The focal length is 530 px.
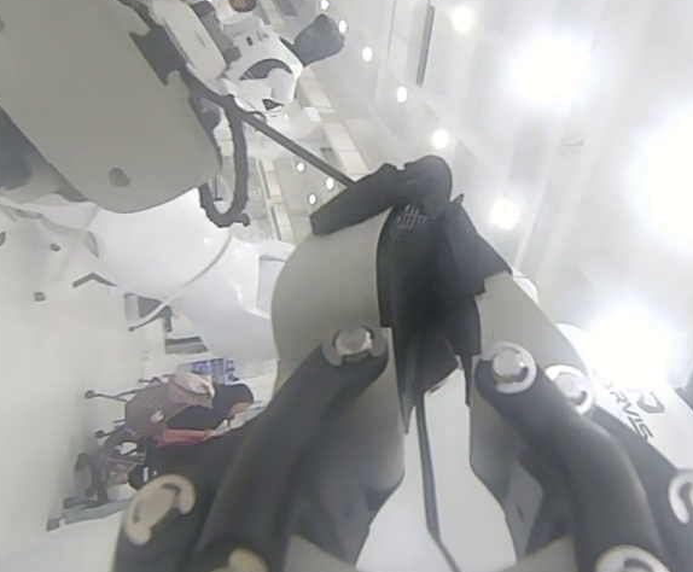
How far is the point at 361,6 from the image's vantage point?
6590 millimetres

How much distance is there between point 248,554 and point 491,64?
5.554m

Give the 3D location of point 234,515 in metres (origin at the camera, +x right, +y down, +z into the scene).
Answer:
(-0.012, 0.027, 0.073)

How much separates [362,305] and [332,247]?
18 mm

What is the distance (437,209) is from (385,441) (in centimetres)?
5.5

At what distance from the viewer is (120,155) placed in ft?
0.428

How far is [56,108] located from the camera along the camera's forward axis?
12.6 centimetres

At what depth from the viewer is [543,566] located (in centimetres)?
6.5

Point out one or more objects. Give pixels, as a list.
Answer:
- zip tie (431, 501)

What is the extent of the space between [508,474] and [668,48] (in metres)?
4.240

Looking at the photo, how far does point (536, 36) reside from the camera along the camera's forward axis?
4366 mm

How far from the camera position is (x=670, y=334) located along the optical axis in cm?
363.8

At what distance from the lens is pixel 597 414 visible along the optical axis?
8.0cm

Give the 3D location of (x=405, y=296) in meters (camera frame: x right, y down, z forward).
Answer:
(0.014, 0.002, 0.115)

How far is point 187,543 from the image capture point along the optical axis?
76 millimetres
